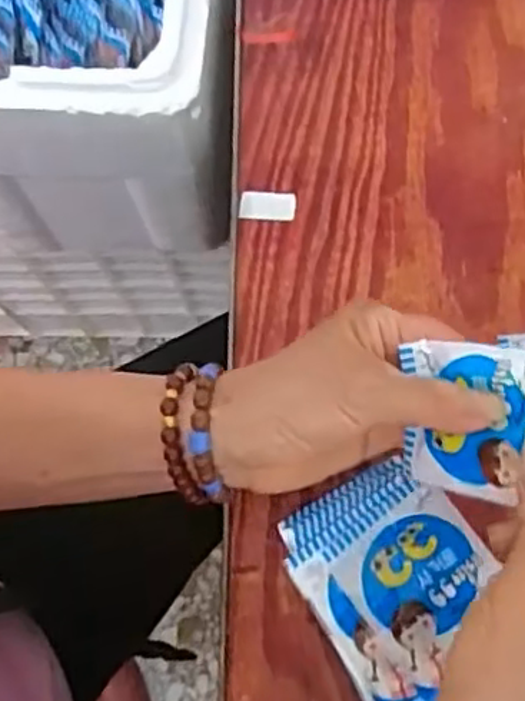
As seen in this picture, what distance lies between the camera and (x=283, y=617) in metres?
0.423

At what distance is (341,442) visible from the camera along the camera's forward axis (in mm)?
352

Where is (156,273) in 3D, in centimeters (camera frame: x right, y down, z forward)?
(-11.1, -8.7, 89.4)

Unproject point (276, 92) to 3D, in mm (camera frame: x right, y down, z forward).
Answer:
(10, -165, 498)

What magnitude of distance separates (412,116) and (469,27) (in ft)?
0.253

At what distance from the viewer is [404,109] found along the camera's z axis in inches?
19.26

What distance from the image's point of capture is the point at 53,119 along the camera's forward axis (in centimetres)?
48.7

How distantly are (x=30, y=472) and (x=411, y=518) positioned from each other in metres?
0.177

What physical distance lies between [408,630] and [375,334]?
0.474ft

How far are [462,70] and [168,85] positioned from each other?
0.611 feet

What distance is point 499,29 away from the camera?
19.48 inches

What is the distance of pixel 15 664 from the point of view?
1.397 ft

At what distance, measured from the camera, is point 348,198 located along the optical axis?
0.476 m

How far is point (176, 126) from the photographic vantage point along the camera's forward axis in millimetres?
486

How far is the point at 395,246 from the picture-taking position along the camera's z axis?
0.465m

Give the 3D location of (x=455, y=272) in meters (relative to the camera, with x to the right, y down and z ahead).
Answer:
(0.113, -0.046, 0.455)

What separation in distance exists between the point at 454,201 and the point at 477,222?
19 mm
